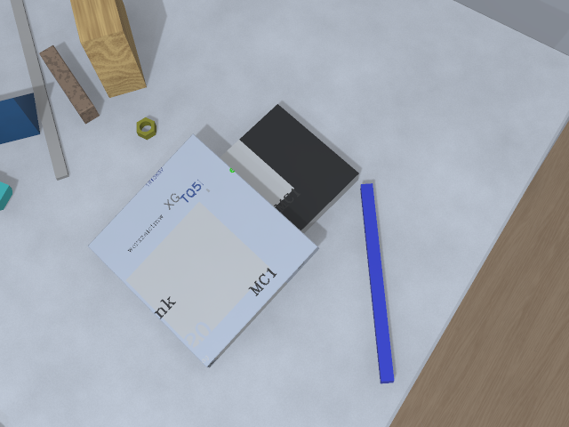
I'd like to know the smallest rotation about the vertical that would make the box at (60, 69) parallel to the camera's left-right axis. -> 56°
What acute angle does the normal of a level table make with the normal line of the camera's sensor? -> 21°
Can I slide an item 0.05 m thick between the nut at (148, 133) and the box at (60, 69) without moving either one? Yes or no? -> no
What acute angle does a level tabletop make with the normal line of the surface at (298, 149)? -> 90°
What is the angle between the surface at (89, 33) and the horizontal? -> 0°
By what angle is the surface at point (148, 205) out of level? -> 11°
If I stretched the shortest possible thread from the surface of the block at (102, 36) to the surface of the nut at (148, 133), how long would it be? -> 0.03 m
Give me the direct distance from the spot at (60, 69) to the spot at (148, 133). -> 0.08 m
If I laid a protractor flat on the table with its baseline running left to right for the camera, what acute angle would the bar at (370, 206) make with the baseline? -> 86°
